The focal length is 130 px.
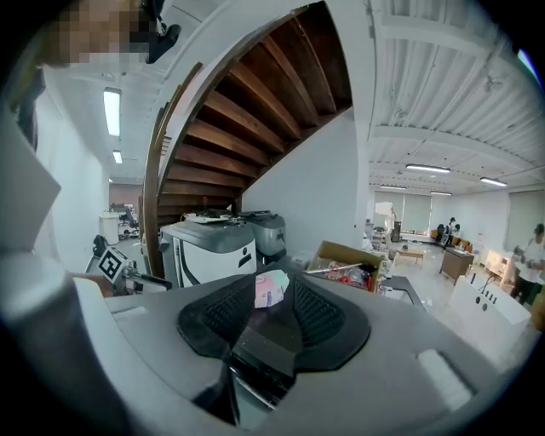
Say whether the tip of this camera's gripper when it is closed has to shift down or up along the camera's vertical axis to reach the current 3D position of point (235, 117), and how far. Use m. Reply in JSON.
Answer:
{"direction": "up", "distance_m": 0.849}

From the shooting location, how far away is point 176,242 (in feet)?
2.23

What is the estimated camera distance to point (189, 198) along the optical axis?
1.67m

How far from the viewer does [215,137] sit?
1000 millimetres

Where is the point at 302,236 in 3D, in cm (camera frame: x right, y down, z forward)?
(38.4, 28.8, 163.8)

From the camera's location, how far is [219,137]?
1035mm

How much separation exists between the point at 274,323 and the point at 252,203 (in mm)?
1763

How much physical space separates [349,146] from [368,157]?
0.91 meters

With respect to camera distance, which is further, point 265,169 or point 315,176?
point 265,169

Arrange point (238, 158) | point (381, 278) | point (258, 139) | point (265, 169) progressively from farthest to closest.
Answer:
point (265, 169)
point (238, 158)
point (258, 139)
point (381, 278)

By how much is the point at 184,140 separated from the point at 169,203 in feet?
3.09

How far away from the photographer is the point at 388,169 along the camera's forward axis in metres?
2.91

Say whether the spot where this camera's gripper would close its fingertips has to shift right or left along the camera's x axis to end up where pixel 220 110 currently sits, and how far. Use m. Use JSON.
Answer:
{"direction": "left", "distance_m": 0.383}

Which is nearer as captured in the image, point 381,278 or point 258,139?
point 381,278

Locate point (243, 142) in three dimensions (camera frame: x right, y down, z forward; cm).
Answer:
(-32.0, -78.2, 128.3)

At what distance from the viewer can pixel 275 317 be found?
398 millimetres

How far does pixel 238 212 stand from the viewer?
2.20 metres

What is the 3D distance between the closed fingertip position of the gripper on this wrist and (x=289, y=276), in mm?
643

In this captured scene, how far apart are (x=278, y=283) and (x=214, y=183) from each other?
1.48m

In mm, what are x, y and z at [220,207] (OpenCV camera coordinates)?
(-923, -121, 2177)

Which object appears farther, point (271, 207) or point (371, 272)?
point (271, 207)

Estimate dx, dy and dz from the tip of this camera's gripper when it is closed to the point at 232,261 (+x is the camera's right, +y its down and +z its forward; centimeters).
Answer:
(-23.4, 23.2, 61.8)

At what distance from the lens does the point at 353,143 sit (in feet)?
4.10

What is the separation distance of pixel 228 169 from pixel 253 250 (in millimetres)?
1021

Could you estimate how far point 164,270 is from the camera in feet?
2.65

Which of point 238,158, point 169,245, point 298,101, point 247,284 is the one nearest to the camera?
point 247,284

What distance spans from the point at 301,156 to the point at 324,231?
993 millimetres
